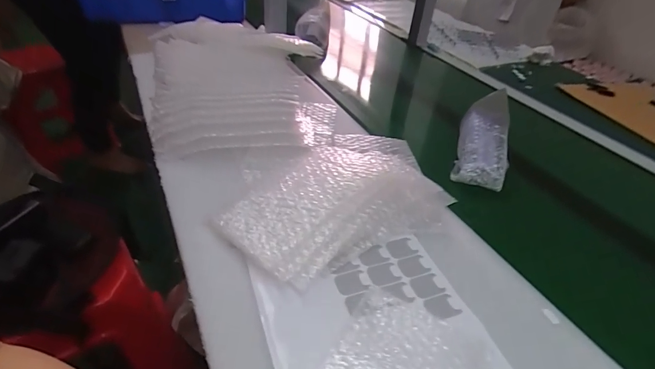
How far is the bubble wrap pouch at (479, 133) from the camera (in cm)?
56.2
